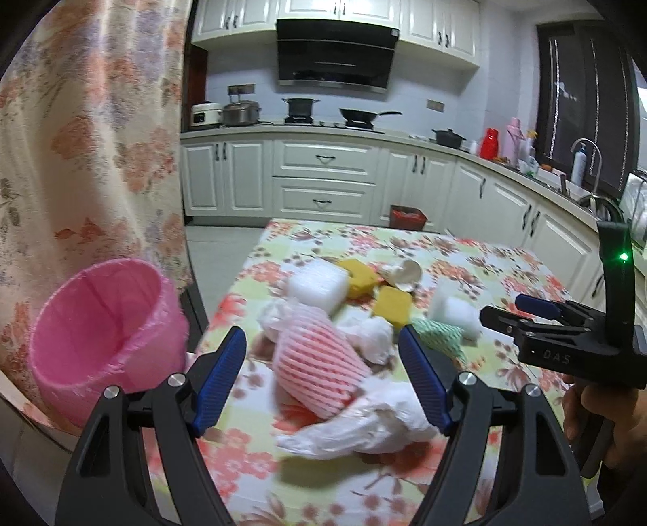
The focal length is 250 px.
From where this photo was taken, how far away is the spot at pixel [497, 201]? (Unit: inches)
Roughly 42.8 inches.
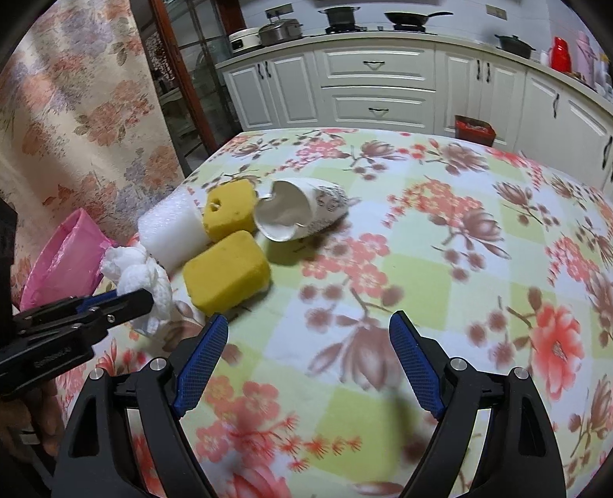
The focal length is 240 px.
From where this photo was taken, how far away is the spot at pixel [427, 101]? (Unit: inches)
Roughly 43.5 inches.
